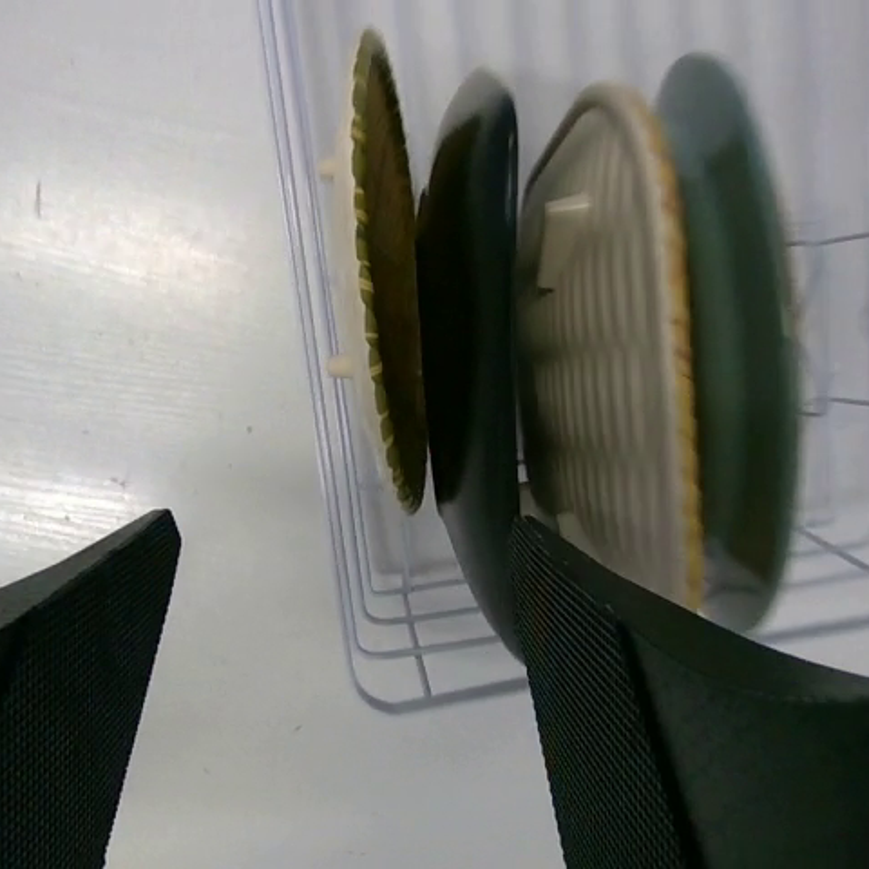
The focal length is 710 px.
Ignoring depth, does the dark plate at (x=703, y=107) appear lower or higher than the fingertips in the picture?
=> higher
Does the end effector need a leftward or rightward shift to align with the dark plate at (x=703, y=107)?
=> right
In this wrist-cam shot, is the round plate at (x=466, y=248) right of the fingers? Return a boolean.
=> true
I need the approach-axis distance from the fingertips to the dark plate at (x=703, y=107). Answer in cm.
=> approximately 13.2 cm
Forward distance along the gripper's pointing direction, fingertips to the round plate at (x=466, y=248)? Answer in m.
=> approximately 0.074 m
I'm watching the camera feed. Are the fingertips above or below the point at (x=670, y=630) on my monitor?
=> above
